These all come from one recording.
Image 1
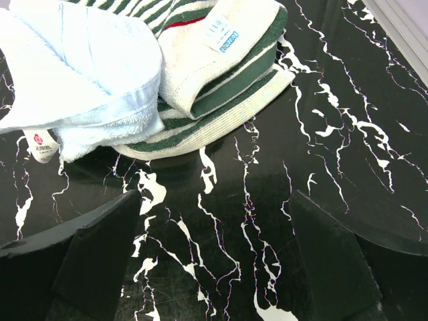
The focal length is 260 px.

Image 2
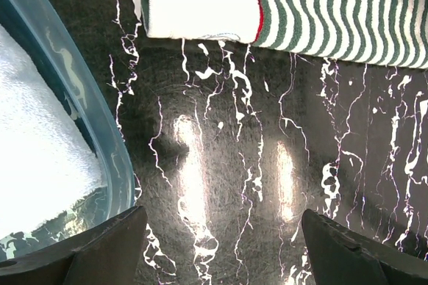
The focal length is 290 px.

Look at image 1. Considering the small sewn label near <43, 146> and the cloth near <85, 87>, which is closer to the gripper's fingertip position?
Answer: cloth
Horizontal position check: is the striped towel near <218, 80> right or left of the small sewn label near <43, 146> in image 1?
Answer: right
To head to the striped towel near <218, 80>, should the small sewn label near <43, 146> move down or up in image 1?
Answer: up
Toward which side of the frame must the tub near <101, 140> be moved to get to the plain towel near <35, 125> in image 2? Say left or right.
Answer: left
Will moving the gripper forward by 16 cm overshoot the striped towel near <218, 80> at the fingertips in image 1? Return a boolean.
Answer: True
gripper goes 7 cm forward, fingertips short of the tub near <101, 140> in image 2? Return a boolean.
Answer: False
